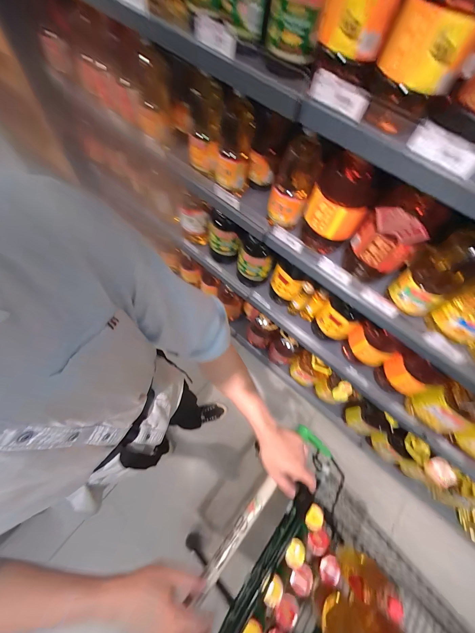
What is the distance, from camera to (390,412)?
1.004 metres

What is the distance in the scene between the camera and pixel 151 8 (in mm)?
571

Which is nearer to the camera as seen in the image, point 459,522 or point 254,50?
point 254,50

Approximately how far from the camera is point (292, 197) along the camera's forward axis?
670mm

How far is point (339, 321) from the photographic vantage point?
898mm

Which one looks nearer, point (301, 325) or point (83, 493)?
point (83, 493)

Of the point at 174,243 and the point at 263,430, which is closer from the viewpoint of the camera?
the point at 263,430

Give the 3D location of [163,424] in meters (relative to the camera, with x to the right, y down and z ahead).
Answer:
(-0.165, 0.239, 0.541)

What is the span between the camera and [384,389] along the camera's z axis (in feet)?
3.166

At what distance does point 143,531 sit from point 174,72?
6.017 feet

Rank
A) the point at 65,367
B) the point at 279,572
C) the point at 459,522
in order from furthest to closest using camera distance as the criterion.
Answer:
the point at 459,522 → the point at 279,572 → the point at 65,367

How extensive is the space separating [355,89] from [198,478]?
4.968 feet

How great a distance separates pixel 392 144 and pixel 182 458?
145.3 cm

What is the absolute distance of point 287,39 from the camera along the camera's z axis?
45.5 centimetres

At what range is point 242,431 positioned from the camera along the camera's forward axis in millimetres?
1294

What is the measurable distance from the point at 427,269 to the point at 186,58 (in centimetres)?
76.5

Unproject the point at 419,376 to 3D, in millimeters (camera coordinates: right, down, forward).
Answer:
(621, 205, 833)

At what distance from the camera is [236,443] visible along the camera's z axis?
1.268 metres

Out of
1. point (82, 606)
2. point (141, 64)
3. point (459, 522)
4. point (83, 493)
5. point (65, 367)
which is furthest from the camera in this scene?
point (459, 522)

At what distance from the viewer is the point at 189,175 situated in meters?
0.866

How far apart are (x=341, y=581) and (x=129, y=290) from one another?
42.01 inches

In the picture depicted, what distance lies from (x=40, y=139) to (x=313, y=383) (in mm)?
1945

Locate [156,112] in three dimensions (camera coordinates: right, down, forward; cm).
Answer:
(-27.1, -68.3, 81.6)
